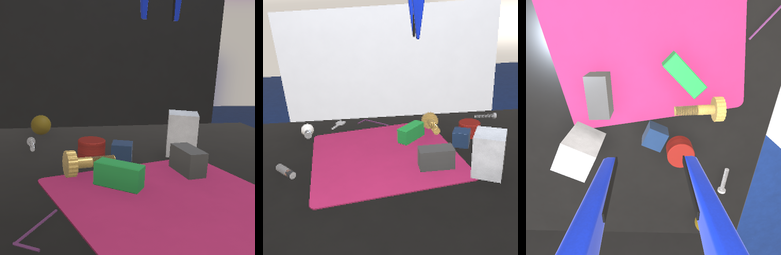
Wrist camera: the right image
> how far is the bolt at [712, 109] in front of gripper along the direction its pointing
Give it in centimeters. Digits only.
19.5
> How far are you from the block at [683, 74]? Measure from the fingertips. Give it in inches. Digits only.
7.7
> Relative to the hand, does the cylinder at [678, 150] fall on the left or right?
right
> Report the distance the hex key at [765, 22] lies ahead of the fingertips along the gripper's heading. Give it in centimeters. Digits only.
22.2
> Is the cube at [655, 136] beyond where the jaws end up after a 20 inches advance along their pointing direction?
nope
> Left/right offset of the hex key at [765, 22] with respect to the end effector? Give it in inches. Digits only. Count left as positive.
-6.4
